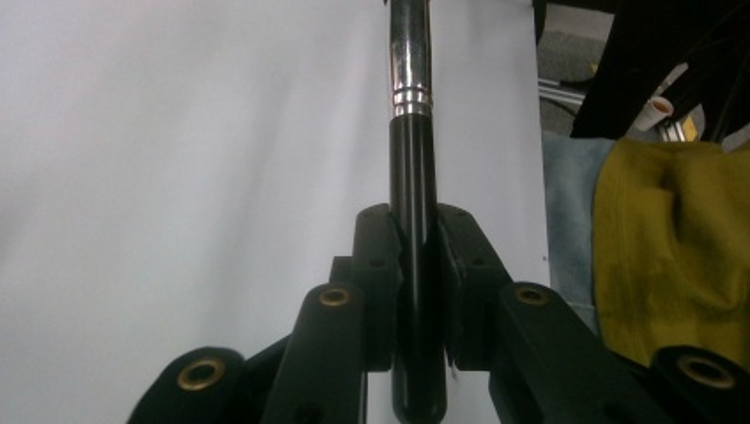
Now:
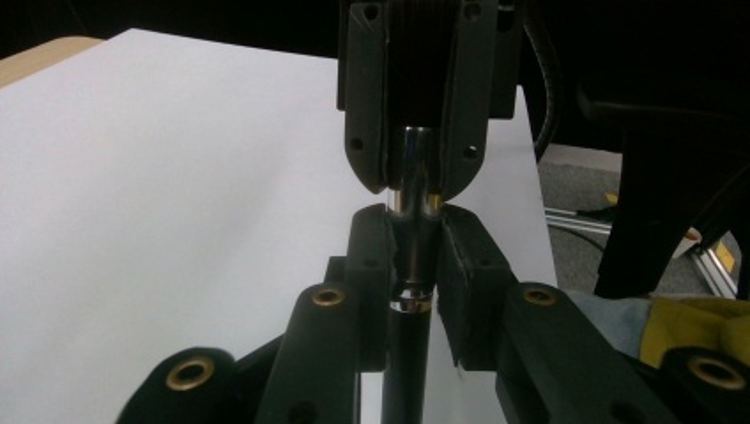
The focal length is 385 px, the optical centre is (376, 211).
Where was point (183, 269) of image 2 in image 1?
[191, 83]
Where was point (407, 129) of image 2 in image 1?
moved
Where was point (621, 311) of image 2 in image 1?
[589, 148]
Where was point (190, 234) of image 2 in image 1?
[191, 52]
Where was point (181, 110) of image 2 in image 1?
out of view
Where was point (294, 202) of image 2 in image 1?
[292, 26]
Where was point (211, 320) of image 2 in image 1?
[227, 127]
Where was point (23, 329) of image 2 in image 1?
[53, 129]
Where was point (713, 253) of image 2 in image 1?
[680, 126]
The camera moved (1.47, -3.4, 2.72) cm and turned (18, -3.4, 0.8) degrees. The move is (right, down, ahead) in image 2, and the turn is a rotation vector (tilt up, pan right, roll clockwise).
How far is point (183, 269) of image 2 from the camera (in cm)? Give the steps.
Same point in image 1: (191, 83)
Lens distortion: small
With the camera's turn undone = (191, 83) rotated by (-18, 3.4, -0.8) degrees = (226, 212)
Shift in y = 212 - 269 = -57 px
Pixels from centre = 212 - 211 = 1 px
Depth = (focal length * move down - pixels from centre * move ahead) / shift = (385 * (-3.4) - 1 * 2.72) / (-57) = (-1309 - 2.72) / (-57) = -1311.72 / (-57) = 23.0 cm
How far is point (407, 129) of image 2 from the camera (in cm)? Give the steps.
Same point in image 1: it moved, so can't triangulate
Depth by eye ~ 8.8 cm
